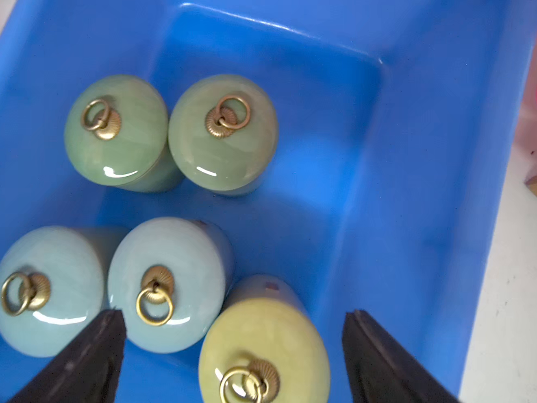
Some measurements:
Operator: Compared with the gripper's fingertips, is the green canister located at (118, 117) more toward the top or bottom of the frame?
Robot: Top.
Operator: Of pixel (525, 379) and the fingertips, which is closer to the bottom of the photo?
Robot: Pixel (525, 379).
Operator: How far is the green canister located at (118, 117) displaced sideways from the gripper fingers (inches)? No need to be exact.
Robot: Left 4 inches.
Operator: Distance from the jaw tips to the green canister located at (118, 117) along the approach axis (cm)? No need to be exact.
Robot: ~13 centimeters.
